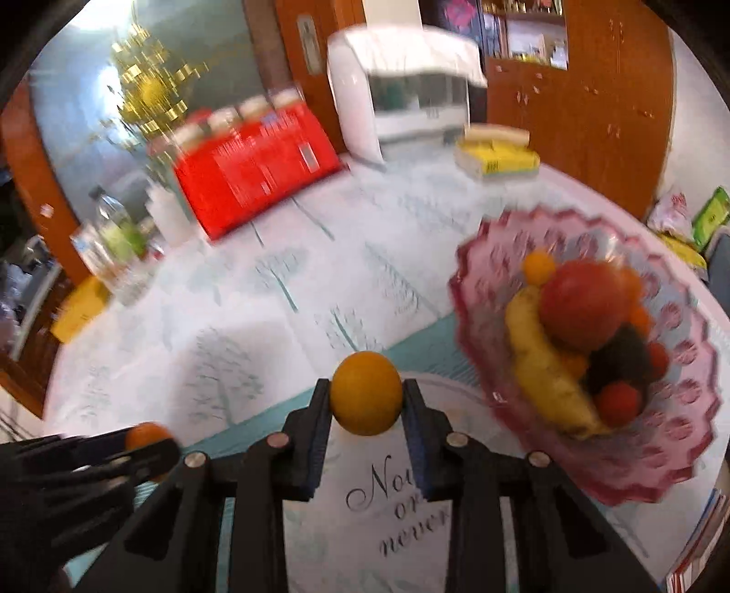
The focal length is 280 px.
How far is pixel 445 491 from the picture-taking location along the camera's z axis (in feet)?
0.210

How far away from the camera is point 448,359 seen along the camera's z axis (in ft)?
0.719

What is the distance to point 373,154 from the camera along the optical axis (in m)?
0.456

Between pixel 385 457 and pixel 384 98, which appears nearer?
pixel 385 457

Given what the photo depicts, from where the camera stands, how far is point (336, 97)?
43.1cm

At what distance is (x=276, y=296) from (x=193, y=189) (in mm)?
247

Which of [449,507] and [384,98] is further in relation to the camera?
[384,98]

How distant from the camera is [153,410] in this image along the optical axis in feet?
0.720

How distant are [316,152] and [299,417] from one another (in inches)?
19.02

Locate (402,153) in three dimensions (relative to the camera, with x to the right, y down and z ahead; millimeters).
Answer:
(69, -307, 466)

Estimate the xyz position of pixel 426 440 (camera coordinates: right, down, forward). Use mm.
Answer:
(19, 39, 79)

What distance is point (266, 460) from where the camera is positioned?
6.7cm

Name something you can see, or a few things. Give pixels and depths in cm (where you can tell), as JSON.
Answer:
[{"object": "pink glass bowl", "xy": [685, 438]}, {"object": "smaller yellow-orange fruit", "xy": [366, 393], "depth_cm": 10.0}, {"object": "red apple", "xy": [582, 308], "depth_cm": 12.5}, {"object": "banana", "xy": [543, 365], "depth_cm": 13.8}]

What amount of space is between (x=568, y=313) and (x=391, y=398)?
11.7 cm

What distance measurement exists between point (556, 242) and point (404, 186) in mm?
273

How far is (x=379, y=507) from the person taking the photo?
0.503 feet

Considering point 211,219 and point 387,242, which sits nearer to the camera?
point 387,242

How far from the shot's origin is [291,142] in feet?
1.327
